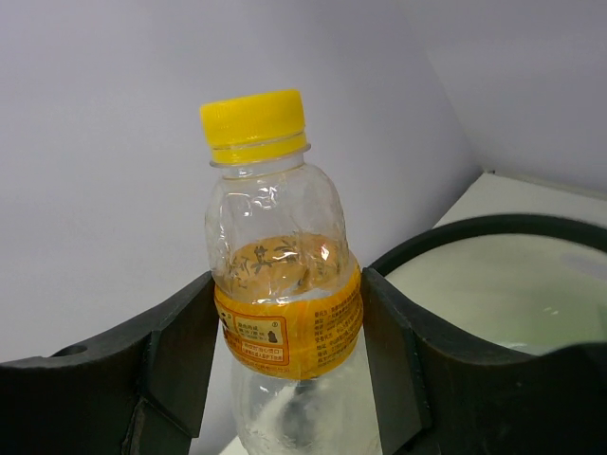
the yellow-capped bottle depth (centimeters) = 12
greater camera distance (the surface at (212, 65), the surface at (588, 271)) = surface at (212, 65)
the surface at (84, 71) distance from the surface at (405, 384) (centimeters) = 42
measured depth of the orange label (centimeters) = 11
